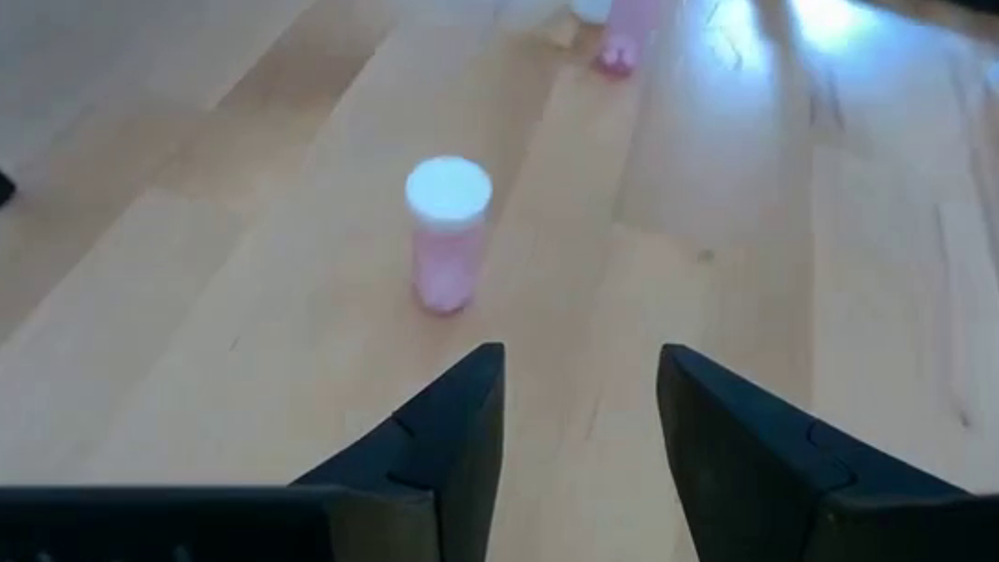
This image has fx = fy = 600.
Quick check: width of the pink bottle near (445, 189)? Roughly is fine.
The pink bottle near (445, 189): about 0.02 m.
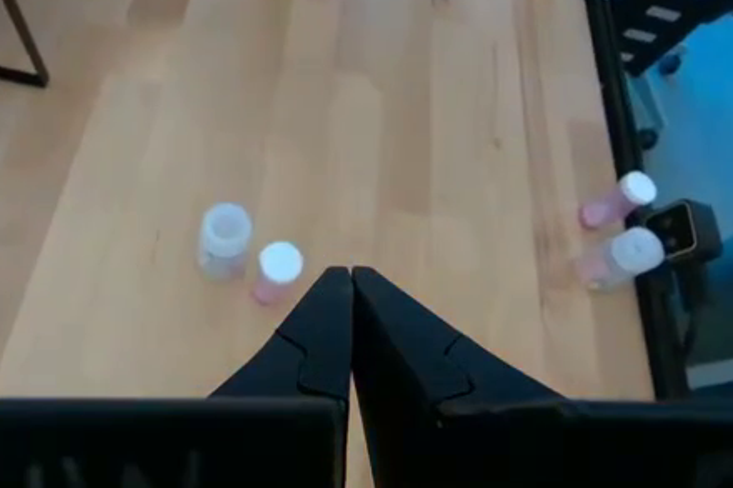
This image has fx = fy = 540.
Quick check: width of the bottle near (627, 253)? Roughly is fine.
The bottle near (627, 253): about 0.03 m.
